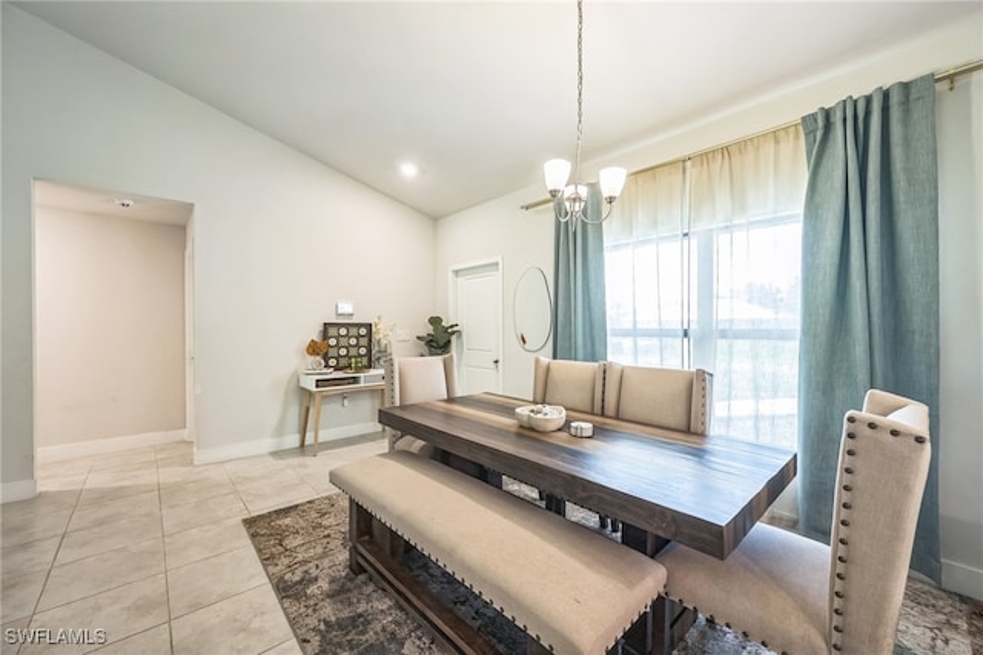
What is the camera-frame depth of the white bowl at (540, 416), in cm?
186.4
